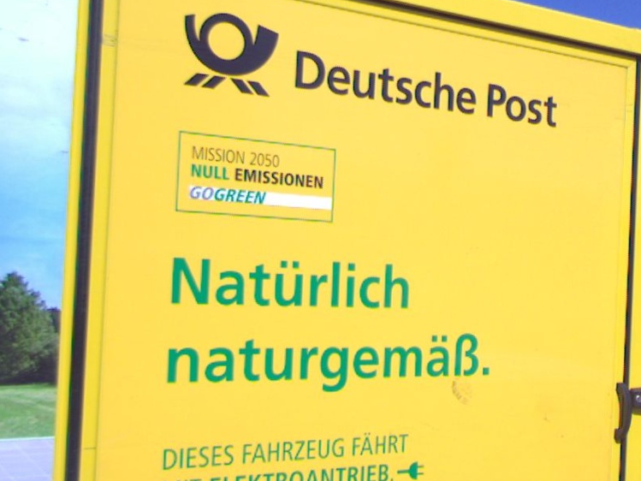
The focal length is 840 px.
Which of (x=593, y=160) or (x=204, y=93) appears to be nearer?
(x=204, y=93)

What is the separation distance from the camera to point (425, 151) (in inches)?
93.1

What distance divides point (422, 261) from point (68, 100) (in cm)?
97

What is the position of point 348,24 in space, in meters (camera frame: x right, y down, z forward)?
(0.08, -0.55, 2.27)

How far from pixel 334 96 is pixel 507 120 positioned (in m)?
0.54

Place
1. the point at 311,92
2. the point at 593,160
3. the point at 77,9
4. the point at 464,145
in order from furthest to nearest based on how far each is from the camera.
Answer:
the point at 593,160
the point at 464,145
the point at 311,92
the point at 77,9

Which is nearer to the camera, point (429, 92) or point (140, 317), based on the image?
point (140, 317)

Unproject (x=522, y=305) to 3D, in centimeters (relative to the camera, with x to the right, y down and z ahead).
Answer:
(60, 18, 245)

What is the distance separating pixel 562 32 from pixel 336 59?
2.38ft

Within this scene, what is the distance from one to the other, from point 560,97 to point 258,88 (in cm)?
92

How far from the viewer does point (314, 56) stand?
7.37 feet

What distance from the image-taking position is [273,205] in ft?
7.27

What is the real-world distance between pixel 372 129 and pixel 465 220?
0.37 metres

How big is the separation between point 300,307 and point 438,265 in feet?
1.37

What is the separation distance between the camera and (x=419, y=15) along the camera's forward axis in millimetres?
2331

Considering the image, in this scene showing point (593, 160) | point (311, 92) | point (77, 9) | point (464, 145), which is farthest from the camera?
point (593, 160)

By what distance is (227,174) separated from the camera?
2205 millimetres

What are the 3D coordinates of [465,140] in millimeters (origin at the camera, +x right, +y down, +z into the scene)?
(418, -277, 2411)

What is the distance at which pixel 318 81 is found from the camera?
7.44 feet

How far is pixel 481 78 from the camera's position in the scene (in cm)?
241

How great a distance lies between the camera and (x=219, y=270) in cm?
218

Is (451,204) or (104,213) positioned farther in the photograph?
(451,204)

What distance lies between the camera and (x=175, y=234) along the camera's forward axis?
83.7 inches
